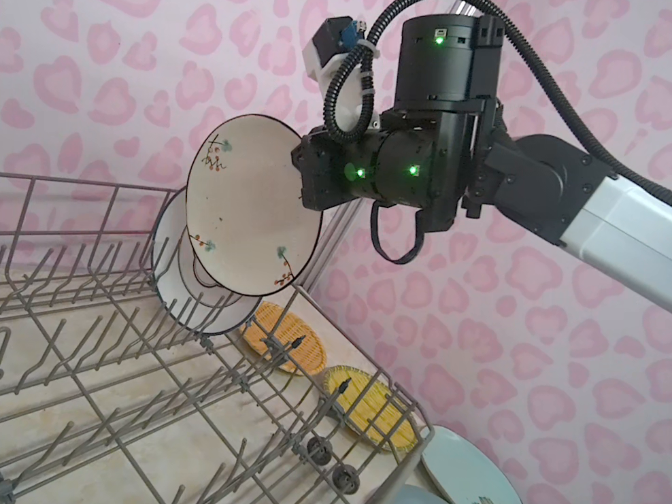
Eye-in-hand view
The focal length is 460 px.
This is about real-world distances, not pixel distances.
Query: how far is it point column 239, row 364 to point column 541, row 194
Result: approx 0.453 m
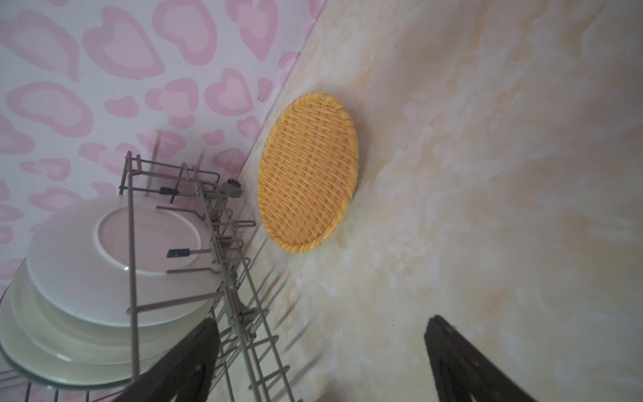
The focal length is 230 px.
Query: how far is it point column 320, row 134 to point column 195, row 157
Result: approx 0.270 m
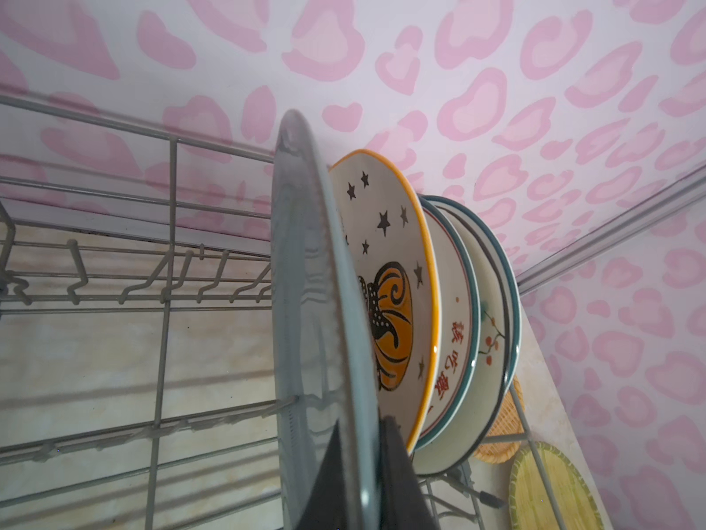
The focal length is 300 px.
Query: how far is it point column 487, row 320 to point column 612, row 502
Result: approx 0.581 m
